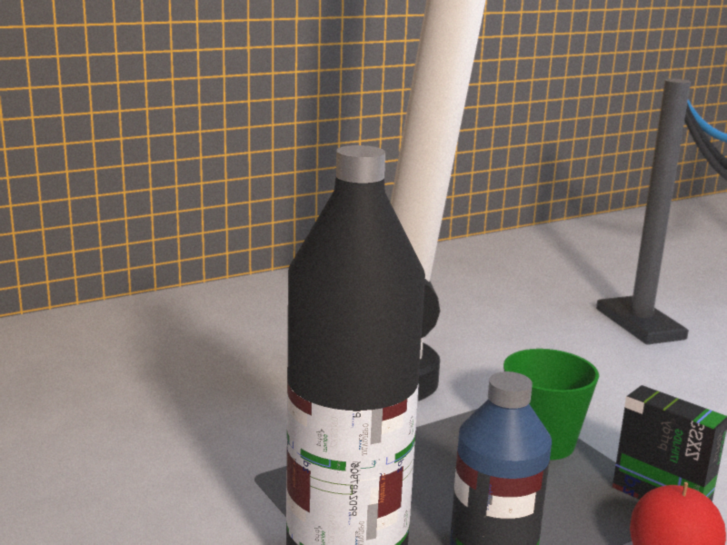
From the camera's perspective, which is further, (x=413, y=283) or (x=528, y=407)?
(x=528, y=407)

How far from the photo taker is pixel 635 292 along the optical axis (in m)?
1.103

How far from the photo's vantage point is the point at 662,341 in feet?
3.523

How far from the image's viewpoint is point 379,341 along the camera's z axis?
58.1 centimetres

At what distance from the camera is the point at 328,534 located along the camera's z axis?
631 millimetres

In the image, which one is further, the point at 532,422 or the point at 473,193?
the point at 473,193

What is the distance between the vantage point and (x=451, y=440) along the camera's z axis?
0.861 meters

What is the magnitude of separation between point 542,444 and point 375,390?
0.144 meters

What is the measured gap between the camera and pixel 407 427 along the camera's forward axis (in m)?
0.622

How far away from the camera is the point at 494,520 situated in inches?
26.29

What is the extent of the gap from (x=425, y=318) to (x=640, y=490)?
0.247 m

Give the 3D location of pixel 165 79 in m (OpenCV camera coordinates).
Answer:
(-0.227, -0.221, 1.084)

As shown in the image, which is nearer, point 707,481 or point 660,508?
point 660,508

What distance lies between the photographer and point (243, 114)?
114.9cm

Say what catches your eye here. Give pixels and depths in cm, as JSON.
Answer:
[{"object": "box", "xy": [668, 444], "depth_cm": 75.3}]

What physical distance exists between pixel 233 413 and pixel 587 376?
0.330m

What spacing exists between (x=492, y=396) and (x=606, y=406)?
1.032 feet

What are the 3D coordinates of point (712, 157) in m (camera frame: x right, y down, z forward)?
(0.393, -0.129, 1.065)
